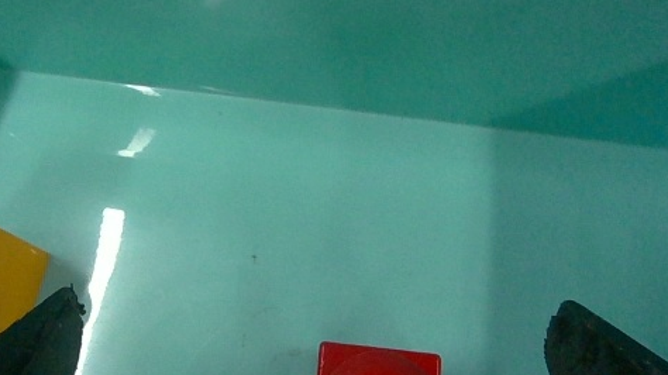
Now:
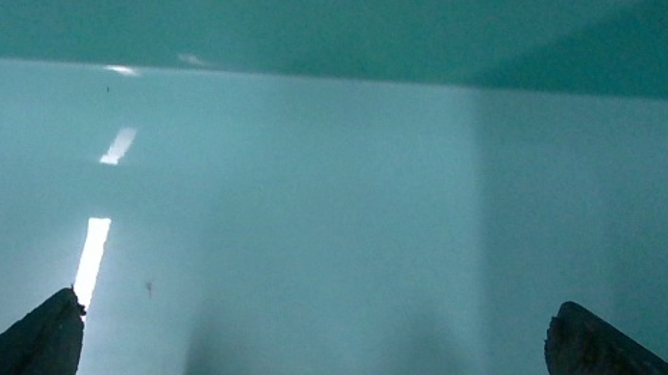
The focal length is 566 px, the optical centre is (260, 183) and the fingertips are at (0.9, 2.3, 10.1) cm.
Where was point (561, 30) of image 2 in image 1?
[563, 86]
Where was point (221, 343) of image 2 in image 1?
[304, 298]
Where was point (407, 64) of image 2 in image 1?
[424, 104]
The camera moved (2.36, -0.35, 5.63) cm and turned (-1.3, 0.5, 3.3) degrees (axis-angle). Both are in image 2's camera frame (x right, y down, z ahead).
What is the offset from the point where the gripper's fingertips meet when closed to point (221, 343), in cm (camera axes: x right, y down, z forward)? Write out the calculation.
Match in image 1: (304, 298)
Lens distortion: small
Corrected for the turn = (304, 298) rotated by (1.3, -0.5, -3.3) degrees = (305, 282)
Shift in x = 305 - 221 = 84 px
Pixels from centre = 305 - 260 = 45 px
Depth = (focal length · move right - pixels from centre · move ahead) / shift = (566 · 2.36 - 45 · 5.63) / 84 = (1335.76 - 253.35) / 84 = 1082.41 / 84 = 12.9 cm
Right of the camera = (x - centre x) · depth / focal length = (221 - 260) · 12.9 / 566 = -0.9 cm
Down from the camera = (y - centre y) · depth / focal length = (343 - 183) · 12.9 / 566 = 3.6 cm
Offset = (right, down, depth) - fingertips = (-0.9, 3.6, 12.9) - (0.9, 2.3, 10.1) = (-1.8, 1.3, 2.8) cm
Between the fingers? no
